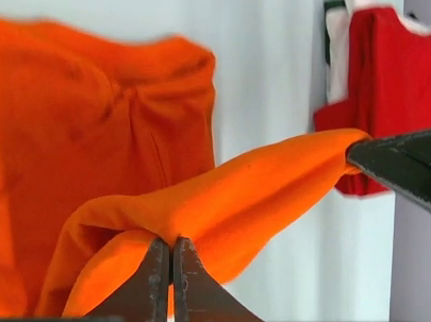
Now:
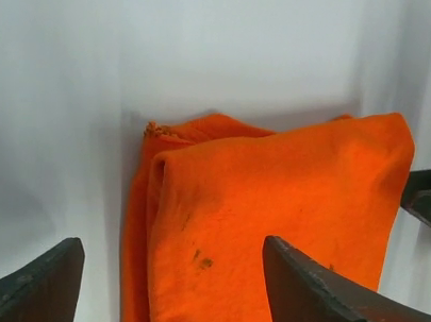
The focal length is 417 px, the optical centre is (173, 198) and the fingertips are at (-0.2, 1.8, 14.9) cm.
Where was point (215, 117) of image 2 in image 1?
[50, 25]
